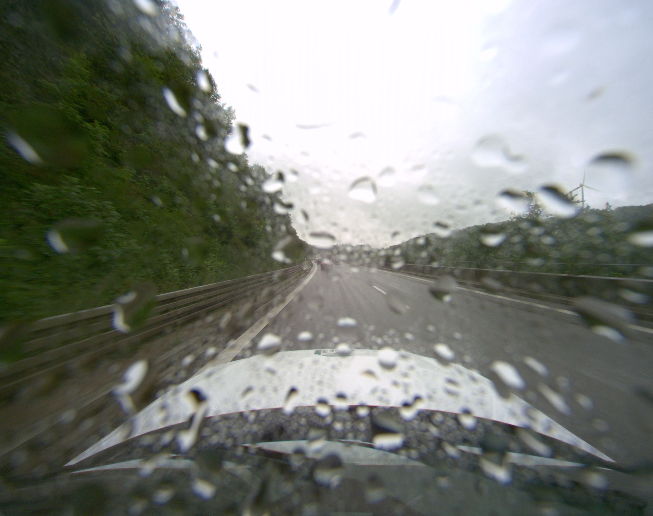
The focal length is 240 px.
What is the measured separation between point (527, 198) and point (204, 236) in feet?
80.1

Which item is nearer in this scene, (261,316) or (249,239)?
(261,316)

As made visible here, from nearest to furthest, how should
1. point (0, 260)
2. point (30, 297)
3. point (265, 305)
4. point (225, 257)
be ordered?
point (0, 260)
point (30, 297)
point (265, 305)
point (225, 257)

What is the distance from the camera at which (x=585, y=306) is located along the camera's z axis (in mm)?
6970

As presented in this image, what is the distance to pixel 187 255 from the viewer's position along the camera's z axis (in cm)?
923

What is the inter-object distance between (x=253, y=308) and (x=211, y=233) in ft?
28.3

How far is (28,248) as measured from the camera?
515 cm

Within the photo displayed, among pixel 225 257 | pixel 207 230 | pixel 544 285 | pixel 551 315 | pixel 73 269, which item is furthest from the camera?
pixel 207 230

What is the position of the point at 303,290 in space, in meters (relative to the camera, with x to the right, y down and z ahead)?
(-1.33, 1.62, 11.79)

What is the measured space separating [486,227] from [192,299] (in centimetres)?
2572

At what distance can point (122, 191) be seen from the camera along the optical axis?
7889 millimetres

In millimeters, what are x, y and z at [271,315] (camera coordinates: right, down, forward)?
(-1647, 1596, 6746)

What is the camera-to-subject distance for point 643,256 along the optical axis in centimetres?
1182

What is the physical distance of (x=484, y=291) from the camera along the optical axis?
10.6 m

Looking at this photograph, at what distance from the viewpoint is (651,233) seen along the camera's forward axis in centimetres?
1138

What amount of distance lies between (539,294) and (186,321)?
10935 millimetres

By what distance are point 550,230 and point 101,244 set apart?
84.5 ft

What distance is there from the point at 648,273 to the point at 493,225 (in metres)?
12.1

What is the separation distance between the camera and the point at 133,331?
3883mm

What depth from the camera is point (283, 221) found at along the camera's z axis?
69.7 m

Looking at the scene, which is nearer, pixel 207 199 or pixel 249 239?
pixel 207 199

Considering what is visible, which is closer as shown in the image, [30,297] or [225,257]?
[30,297]

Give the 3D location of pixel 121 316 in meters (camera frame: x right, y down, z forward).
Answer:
(-3.09, 0.87, 3.60)
